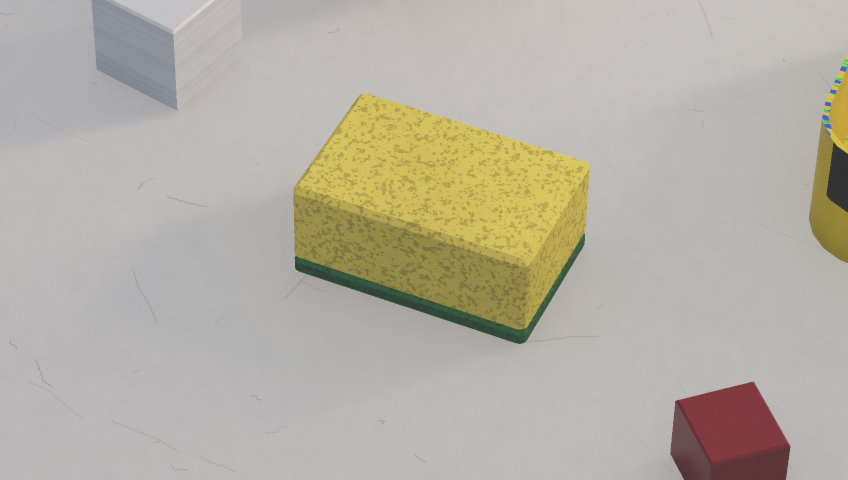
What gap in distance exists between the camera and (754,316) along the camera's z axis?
1144mm

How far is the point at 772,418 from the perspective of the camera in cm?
107.2

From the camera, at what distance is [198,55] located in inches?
47.69

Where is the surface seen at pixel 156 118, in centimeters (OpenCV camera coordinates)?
(-9.9, -4.5, 121.4)

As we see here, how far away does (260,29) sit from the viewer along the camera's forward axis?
125.1cm

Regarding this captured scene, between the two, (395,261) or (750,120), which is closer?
(395,261)

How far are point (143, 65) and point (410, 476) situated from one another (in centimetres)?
21.3

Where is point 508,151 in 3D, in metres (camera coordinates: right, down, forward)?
(0.029, -0.031, 1.144)

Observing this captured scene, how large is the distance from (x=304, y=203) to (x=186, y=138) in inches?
3.60

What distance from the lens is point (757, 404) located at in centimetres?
107.6

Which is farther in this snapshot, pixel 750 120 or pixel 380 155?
pixel 750 120

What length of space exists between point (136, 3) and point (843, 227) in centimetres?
26.9

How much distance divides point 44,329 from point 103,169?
8.3cm

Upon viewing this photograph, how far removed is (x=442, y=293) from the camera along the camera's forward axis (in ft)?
3.71

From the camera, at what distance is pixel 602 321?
114.2cm

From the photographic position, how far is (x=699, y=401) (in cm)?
107.7

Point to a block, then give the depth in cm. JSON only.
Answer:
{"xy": [728, 437], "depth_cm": 106.6}
